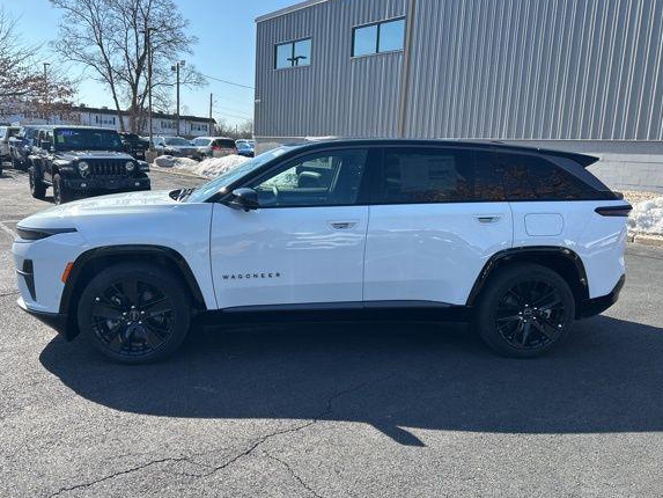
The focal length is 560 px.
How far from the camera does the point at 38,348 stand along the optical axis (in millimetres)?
4501

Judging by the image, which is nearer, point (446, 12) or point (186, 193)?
point (186, 193)

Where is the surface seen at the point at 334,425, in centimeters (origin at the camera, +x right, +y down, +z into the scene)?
(2, 107, 343)

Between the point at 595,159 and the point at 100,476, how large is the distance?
4326 millimetres

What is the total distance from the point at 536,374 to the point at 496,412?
2.67ft

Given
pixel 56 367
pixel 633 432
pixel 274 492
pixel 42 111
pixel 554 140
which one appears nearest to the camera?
pixel 274 492

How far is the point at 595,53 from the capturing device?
14.7 meters

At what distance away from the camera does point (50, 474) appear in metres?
2.85

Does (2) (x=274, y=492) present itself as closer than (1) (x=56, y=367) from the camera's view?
Yes

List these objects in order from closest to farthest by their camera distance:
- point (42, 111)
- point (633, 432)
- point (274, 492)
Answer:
point (274, 492) → point (633, 432) → point (42, 111)

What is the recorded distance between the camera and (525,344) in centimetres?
457

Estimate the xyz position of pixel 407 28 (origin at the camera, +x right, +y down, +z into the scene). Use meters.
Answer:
(2.50, -7.22, 18.51)

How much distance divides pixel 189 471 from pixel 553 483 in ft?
6.13

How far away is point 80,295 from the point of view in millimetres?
4189

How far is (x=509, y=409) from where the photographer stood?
3.70 meters

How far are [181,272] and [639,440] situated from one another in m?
3.22

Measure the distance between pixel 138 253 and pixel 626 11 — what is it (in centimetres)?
1445

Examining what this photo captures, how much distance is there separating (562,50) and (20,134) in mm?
20408

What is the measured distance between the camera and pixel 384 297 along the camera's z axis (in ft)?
14.3

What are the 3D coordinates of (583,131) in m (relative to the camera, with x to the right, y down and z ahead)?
(6.76, -3.15, 15.14)

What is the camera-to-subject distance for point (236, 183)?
423 centimetres

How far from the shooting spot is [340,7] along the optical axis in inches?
868

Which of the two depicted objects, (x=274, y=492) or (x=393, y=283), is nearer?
(x=274, y=492)
